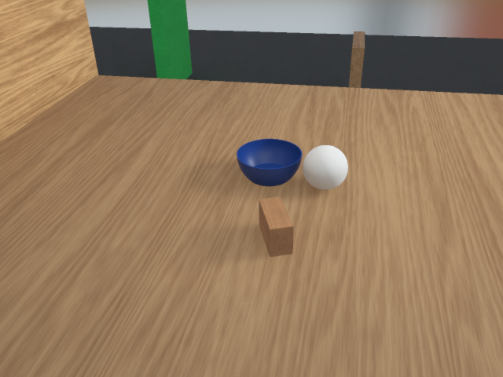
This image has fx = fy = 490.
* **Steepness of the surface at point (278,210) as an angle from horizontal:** 0°
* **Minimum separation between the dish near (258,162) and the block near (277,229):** 6.8 cm
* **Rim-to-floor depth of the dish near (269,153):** 3.2 cm
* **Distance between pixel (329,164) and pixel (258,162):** 12.6 cm
